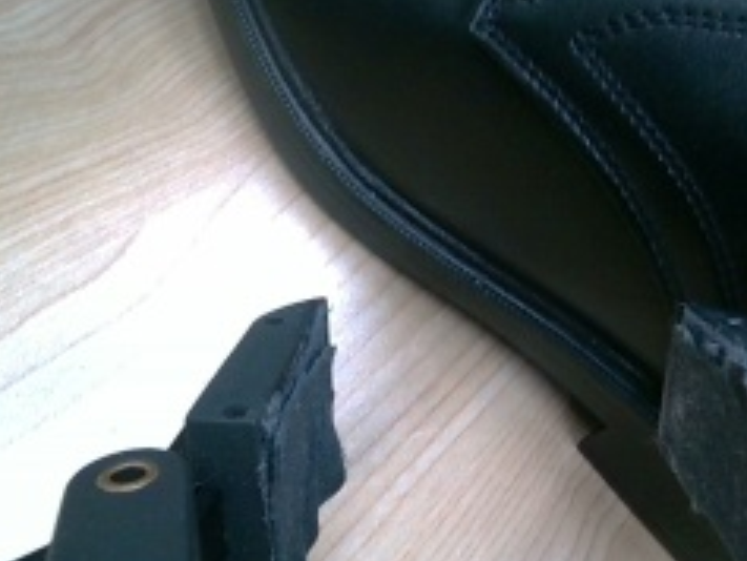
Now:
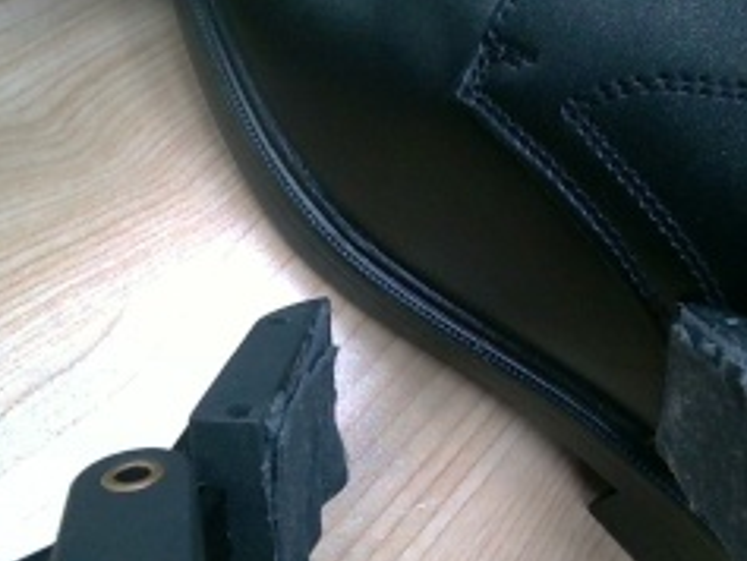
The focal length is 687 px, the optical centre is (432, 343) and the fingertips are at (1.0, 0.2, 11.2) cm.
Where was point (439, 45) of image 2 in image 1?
out of view
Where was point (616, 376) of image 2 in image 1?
[611, 308]
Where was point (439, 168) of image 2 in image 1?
[449, 103]
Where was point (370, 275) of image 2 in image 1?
[376, 211]
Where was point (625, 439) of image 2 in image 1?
[617, 371]
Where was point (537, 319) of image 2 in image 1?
[538, 253]
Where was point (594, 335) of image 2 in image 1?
[592, 268]
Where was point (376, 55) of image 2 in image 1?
out of view
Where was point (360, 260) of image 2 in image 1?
[368, 195]
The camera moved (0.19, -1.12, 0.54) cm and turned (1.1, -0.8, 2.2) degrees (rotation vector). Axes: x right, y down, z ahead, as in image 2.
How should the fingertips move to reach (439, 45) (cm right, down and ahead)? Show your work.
Match in image 1: out of view, so can't triangulate
Depth by eye ≈ 12.0 cm
Right of the camera = (x − centre x) × depth / focal length = (439 − 432) × 12.0 / 687 = 0.1 cm
Down from the camera = (y − centre y) × depth / focal length = (45 − 343) × 12.0 / 687 = -5.2 cm
Offset = (right, down, depth) − fingertips = (0.1, -5.2, 12.0) − (1.0, 0.2, 11.2) = (-0.9, -5.4, 0.8) cm
Would closing now pinch that exact spot? no
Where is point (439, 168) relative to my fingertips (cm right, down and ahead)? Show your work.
Match in image 1: (449, 103)
Lens distortion: small
With the camera's turn undone = (449, 103) rotated by (-1.1, 0.8, -2.2) degrees = (450, 117)
Shift in y = 117 − 168 = -51 px
Pixels from centre = 117 − 343 = -226 px
Depth = (focal length × move down − pixels from centre × move ahead) / shift = (687 × (-1.12) − (-226) × 0.54) / (-51) = (-769.44 − (-122.04)) / (-51) = -647.4 / (-51) = 12.7 cm
Right of the camera = (x − centre x) × depth / focal length = (439 − 432) × 12.7 / 687 = 0.1 cm
Down from the camera = (y − centre y) × depth / focal length = (168 − 343) × 12.7 / 687 = -3.2 cm
Offset = (right, down, depth) − fingertips = (0.1, -3.2, 12.7) − (1.0, 0.2, 11.2) = (-0.9, -3.4, 1.5) cm
Would closing now pinch that exact spot? no
